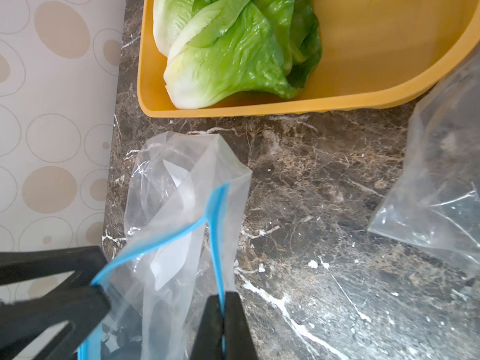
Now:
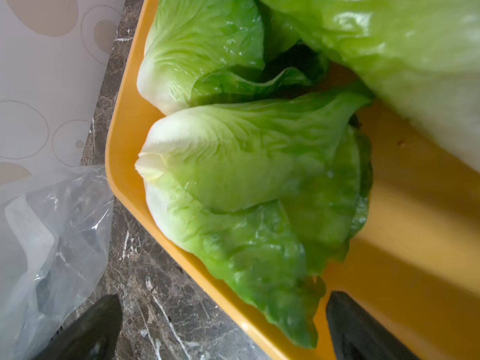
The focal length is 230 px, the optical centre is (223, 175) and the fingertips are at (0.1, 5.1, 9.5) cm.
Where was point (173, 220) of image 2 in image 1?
[197, 84]
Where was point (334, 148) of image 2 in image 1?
out of view
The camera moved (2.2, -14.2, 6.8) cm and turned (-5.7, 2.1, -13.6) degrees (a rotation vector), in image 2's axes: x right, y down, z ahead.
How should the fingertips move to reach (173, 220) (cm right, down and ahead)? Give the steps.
Same point in image 1: (197, 84)
Lens distortion: small
Corrected for the turn = (197, 84) rotated by (5.7, -2.1, 13.6) degrees = (213, 51)
Disparity in y = 51 − 220 = -169 px
Pixels from centre = 51 − 175 = -124 px
Depth = (focal length × move down − pixels from centre × move ahead) ÷ disparity = (230 × (-14.2) − (-124) × 6.8) ÷ (-169) = (-3266 − (-843.2)) ÷ (-169) = -2422.8 ÷ (-169) = 14.3 cm
Right of the camera = (x − centre x) × depth ÷ focal length = (173 − 223) × 14.3 ÷ 230 = -3.1 cm
Down from the camera = (y − centre y) × depth ÷ focal length = (220 − 175) × 14.3 ÷ 230 = 2.8 cm
Offset = (right, down, depth) − fingertips = (-3.1, 2.8, 14.3) − (0.1, 5.1, 9.5) = (-3.2, -2.3, 4.8) cm
If I closed now, would that point be between the fingertips? no
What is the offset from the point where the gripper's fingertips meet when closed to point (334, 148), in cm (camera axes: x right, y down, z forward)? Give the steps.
Same point in image 1: out of view, so can't triangulate
Estimated depth ≈ 9.0 cm
Right of the camera = (x − centre x) × depth ÷ focal length = (334 − 223) × 9.0 ÷ 230 = 4.3 cm
Down from the camera = (y − centre y) × depth ÷ focal length = (148 − 175) × 9.0 ÷ 230 = -1.1 cm
Offset = (right, down, depth) − fingertips = (4.3, -1.1, 9.0) − (0.1, 5.1, 9.5) = (4.2, -6.2, -0.5) cm
If I closed now, would that point be between the fingertips? no
